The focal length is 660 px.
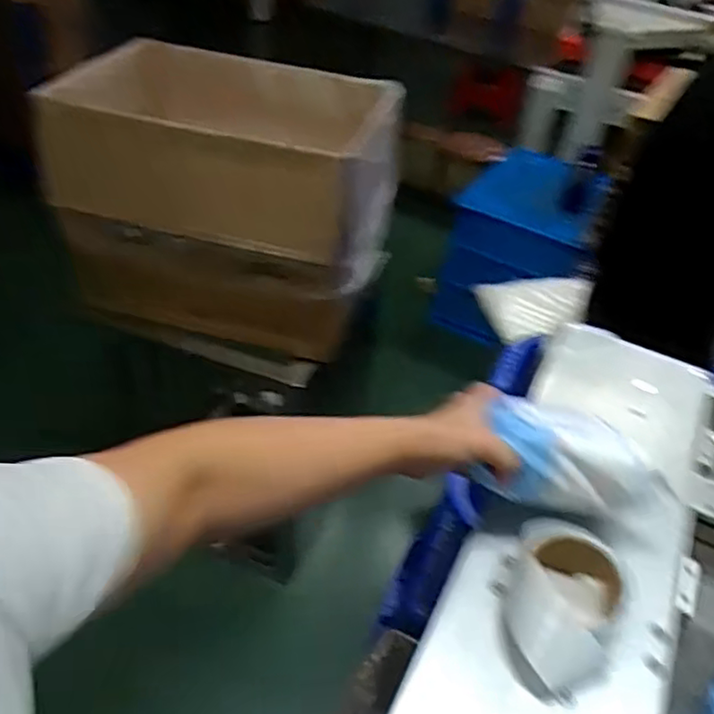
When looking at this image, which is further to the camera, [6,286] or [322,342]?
[6,286]

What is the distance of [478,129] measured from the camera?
8.811 feet

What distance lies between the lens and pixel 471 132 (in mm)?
2724

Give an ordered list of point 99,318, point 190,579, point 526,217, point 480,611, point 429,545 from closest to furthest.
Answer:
point 480,611 → point 99,318 → point 429,545 → point 190,579 → point 526,217

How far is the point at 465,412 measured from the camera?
570 millimetres

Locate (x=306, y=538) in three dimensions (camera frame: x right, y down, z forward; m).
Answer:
(-0.122, 0.439, 1.586)

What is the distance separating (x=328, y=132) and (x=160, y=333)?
1.610ft

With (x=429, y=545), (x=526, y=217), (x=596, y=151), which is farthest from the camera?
(x=526, y=217)

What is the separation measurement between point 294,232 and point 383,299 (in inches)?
41.28

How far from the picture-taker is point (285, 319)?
111.9 centimetres

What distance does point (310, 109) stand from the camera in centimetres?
119.7

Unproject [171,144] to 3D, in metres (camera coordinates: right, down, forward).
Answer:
(-0.262, -0.300, 0.927)

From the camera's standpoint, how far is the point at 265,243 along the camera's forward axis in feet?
3.32

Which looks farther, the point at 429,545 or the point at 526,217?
the point at 526,217

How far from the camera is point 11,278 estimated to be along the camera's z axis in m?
2.05

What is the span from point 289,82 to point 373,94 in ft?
0.49

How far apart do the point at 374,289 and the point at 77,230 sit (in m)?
1.03

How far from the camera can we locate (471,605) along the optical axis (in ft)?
1.80

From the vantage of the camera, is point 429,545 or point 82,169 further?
point 429,545

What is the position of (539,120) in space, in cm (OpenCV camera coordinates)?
(66.3, -85.9, 238.6)

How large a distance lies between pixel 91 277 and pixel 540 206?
4.724 feet

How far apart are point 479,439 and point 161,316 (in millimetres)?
800

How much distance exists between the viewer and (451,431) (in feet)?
1.81
